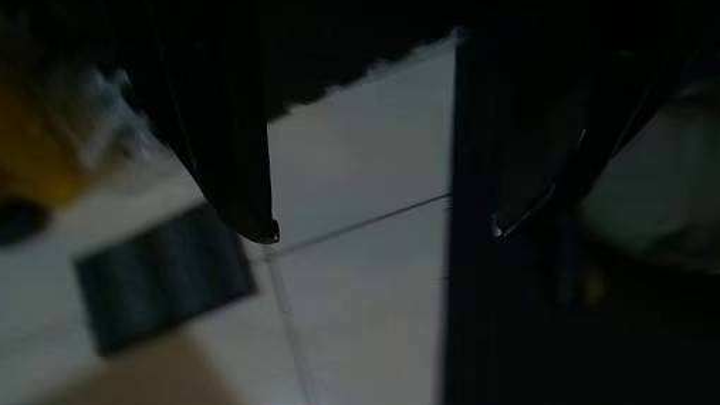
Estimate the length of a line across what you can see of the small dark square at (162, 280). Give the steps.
True span ≈ 15.2 cm
Endpoints: (141, 233), (181, 322)
Span in pixels = √((181 - 141)² + (322 - 233)²) = 98 px
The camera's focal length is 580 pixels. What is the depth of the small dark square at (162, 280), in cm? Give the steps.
Depth = focal length · true span / span in pixels = 580 · 15.2 / 98 = 90.0 cm
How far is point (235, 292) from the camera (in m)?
0.899
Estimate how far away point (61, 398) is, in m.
0.866
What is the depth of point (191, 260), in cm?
89.4
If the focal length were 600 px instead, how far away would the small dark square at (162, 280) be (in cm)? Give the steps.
Depth = focal length · true span / span in pixels = 600 · 15.2 / 98 = 93.1 cm
